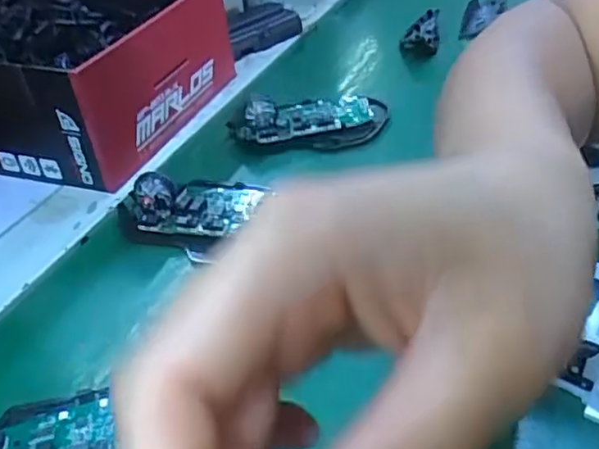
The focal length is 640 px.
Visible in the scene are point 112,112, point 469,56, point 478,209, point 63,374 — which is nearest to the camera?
point 478,209

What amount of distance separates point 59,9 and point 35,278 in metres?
0.276

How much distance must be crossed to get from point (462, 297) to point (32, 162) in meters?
0.398

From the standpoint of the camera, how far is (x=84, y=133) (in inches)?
16.24

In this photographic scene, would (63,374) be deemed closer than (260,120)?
Yes

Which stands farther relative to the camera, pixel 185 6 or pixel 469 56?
pixel 185 6

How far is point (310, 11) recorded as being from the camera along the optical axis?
0.656 m

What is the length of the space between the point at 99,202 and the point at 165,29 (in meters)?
0.138

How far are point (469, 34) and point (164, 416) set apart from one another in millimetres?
542

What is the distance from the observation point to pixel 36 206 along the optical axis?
0.440 m

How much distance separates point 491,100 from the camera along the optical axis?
0.307m

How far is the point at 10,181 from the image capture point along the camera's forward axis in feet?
1.514

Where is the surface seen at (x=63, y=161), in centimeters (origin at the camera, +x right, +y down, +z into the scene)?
(-15.8, -4.3, 43.5)

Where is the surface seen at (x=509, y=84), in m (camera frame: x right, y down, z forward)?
(0.102, -0.068, 0.302)

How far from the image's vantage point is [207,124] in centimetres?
50.2

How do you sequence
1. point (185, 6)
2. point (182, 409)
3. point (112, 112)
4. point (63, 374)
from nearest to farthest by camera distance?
point (182, 409) → point (63, 374) → point (112, 112) → point (185, 6)

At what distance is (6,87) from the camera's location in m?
0.418

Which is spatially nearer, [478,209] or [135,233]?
[478,209]

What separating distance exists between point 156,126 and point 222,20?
0.438ft

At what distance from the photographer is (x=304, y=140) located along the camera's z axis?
1.508 feet

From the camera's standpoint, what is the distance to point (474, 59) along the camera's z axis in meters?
0.312

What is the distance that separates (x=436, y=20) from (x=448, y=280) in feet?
1.712

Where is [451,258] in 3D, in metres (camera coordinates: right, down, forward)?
(0.029, 0.007, 0.122)
